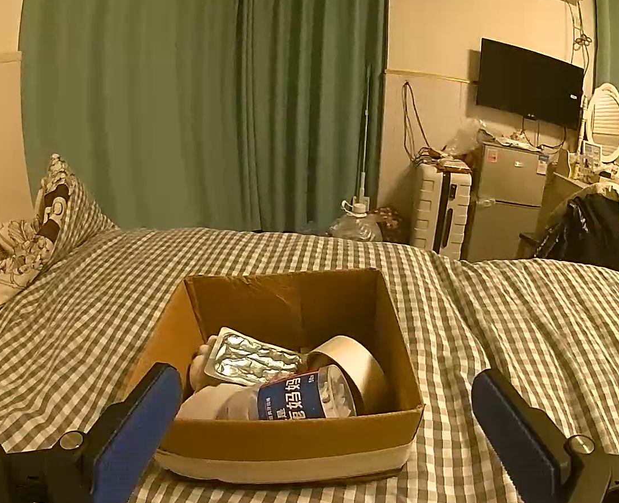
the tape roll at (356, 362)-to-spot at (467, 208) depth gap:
1.41 meters
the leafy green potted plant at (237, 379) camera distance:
not found
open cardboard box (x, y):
(294, 438)
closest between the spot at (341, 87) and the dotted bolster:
not in frame
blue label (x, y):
(291, 399)
